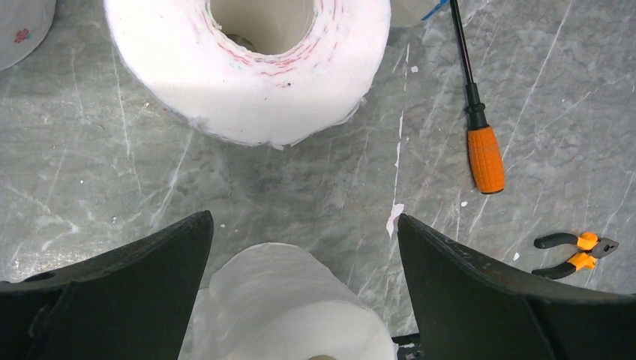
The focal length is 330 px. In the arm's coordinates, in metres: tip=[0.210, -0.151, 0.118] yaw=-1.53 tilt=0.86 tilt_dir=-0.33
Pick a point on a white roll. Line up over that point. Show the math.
White roll: at (277, 313)
Where the gripper would land: (254, 191)
Gap right in the picture ~ -0.010 m (measured in the arm's xy plane; from this camera angle, the point appears right of the landing spot)
Gap up in the picture ~ -0.049 m
Picture right, in the arm's axes = (cos(yaw), sin(yaw)) = (cos(-1.53), sin(-1.53)) = (0.041, -0.999)
Picture up, in the arm's axes = (-sin(yaw), cos(yaw)) = (0.999, 0.041)
Move = gap right * picture right + gap up * picture up = -0.010 * (0.041, -0.999) + (-0.049) * (0.999, 0.041) = (-0.049, 0.008) m
Target = tip + move = (0.210, -0.151) + (-0.049, 0.008) = (0.161, -0.143) m
Distance to move = sqrt((-0.049)**2 + 0.008**2) = 0.050 m
Lined up to begin with (within 0.02 m)? 0.050 >= 0.02, so no
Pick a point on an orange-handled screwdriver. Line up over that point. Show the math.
Orange-handled screwdriver: at (487, 161)
Where the gripper would land: (254, 191)
Gap right in the picture ~ 0.212 m
Gap up in the picture ~ 0.022 m
Picture right, in the arm's axes = (cos(yaw), sin(yaw)) = (cos(-1.53), sin(-1.53)) = (0.041, -0.999)
Picture up, in the arm's axes = (-sin(yaw), cos(yaw)) = (0.999, 0.041)
Move = gap right * picture right + gap up * picture up = 0.212 * (0.041, -0.999) + 0.022 * (0.999, 0.041) = (0.031, -0.211) m
Target = tip + move = (0.210, -0.151) + (0.031, -0.211) = (0.241, -0.362) m
Distance to move = sqrt(0.031**2 + (-0.211)**2) = 0.213 m
Lined up to begin with (within 0.02 m)? 0.213 >= 0.02, so no
